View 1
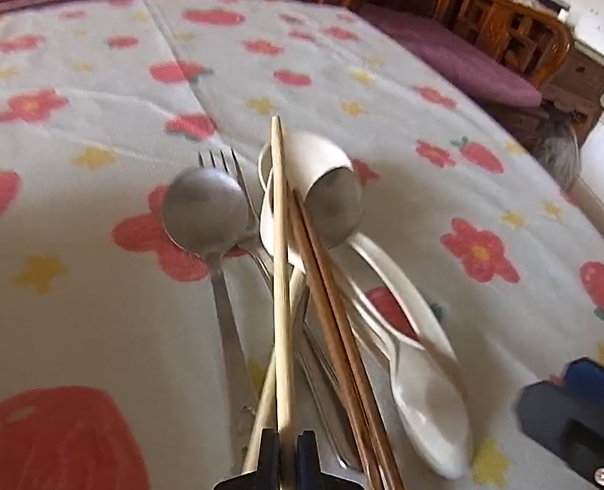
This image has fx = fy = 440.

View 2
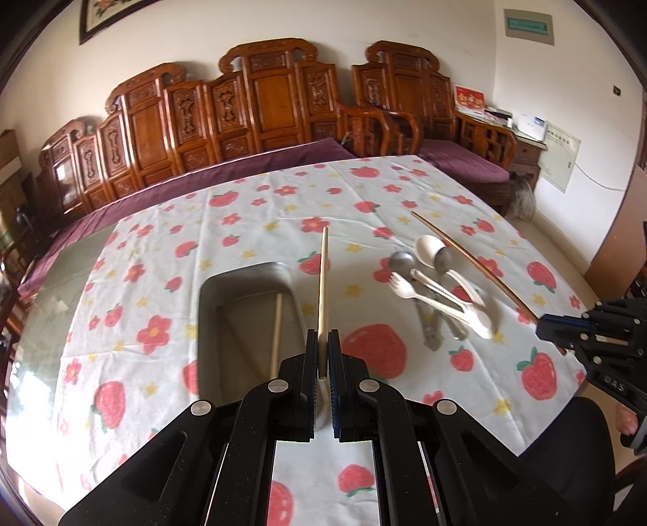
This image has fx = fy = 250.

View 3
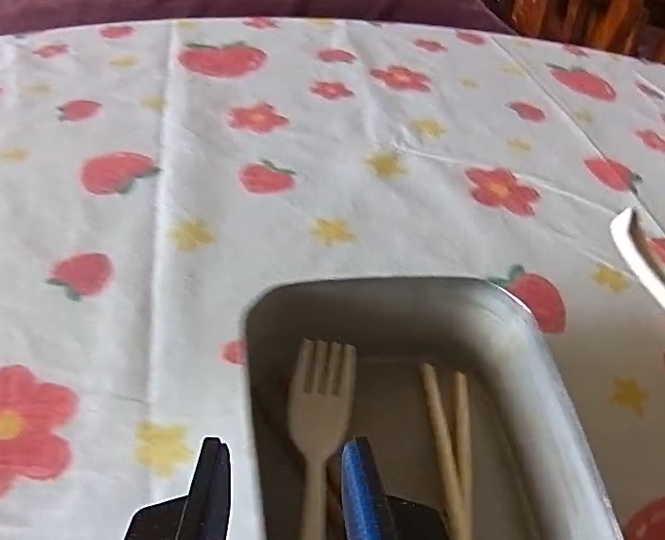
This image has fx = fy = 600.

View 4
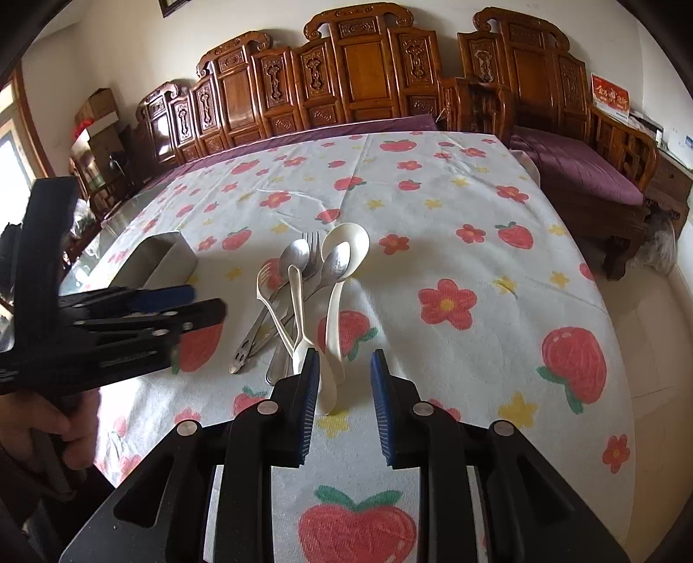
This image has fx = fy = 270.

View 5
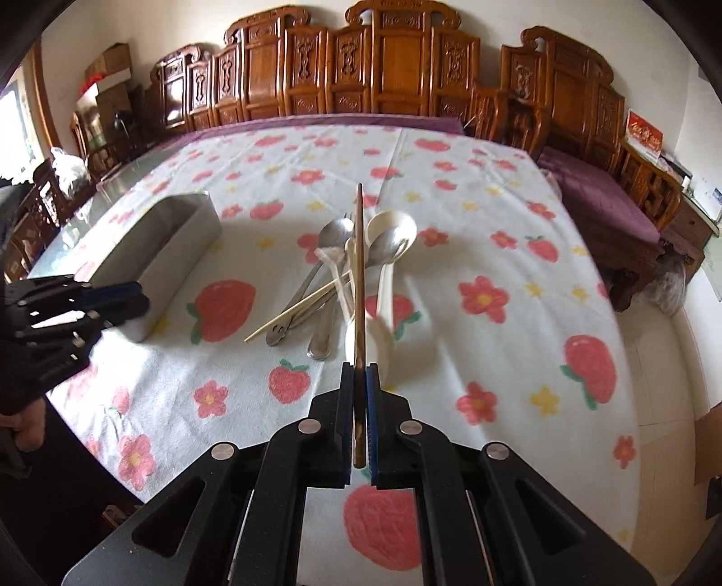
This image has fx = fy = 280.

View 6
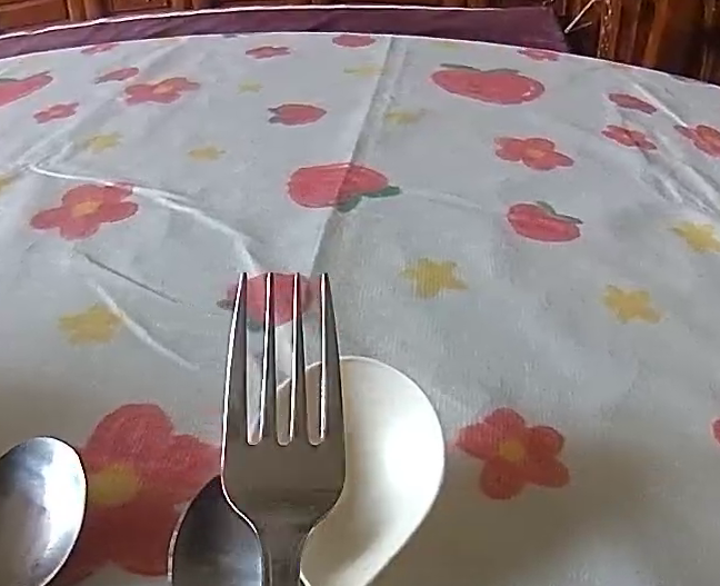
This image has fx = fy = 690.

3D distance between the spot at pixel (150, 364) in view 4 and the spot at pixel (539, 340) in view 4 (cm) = 28.1
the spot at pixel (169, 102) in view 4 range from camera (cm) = 112.8
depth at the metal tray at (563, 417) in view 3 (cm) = 21.2
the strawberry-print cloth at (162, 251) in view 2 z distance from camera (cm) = 44.8
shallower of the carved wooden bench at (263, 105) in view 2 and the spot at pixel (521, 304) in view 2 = spot at pixel (521, 304) in view 2
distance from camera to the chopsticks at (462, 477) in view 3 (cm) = 23.7
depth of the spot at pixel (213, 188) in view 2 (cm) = 62.9
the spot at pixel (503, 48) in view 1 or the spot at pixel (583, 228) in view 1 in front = spot at pixel (583, 228) in view 1
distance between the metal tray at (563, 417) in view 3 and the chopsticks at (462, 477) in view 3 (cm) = 5.2
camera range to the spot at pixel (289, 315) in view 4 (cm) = 25.5
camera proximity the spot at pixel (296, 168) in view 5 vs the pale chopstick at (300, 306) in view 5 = pale chopstick at (300, 306) in view 5
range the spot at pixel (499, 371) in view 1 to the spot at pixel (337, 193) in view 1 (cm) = 12.3
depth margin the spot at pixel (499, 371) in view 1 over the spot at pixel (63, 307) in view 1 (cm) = 3.4
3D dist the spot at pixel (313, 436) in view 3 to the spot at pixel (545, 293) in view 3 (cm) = 17.5
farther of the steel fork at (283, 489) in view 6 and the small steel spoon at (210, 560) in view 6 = small steel spoon
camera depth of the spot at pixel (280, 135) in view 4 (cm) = 119.5
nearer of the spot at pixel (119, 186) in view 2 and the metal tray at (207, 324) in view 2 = metal tray at (207, 324) in view 2
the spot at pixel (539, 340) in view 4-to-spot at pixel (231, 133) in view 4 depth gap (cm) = 104.5
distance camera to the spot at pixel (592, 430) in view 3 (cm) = 26.9
